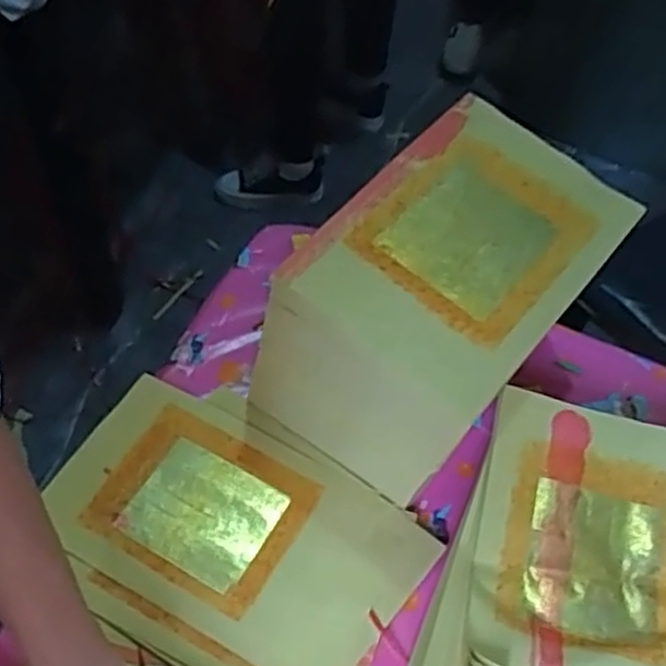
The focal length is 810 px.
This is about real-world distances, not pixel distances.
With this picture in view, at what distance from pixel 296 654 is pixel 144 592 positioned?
0.396ft

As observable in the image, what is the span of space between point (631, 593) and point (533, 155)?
316 millimetres

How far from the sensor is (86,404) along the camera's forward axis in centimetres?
146.9

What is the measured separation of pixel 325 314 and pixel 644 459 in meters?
0.250

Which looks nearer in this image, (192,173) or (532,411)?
(532,411)

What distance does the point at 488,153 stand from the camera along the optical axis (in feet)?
2.005

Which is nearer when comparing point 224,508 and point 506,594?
point 506,594

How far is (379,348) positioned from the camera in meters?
0.518

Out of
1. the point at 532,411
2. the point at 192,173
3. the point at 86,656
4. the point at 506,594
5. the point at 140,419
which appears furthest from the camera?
the point at 192,173

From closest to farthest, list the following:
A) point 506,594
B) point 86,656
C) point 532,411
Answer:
point 86,656
point 506,594
point 532,411

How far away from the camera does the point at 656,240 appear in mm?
1277

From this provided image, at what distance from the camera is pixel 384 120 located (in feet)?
6.116

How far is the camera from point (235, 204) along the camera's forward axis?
1.733 m

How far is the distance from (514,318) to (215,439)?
0.258 metres

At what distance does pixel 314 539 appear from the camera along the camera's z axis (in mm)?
602

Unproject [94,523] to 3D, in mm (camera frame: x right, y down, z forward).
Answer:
(-182, 145, 600)

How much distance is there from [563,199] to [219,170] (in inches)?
47.43

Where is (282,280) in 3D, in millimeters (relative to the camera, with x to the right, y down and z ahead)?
(-33, -33, 532)

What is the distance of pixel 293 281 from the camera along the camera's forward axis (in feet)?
1.733

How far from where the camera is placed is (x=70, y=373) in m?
1.495

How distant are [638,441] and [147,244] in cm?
128.1

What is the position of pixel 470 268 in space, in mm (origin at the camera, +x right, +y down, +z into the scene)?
(91, -41, 551)

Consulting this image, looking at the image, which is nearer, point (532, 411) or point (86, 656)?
point (86, 656)
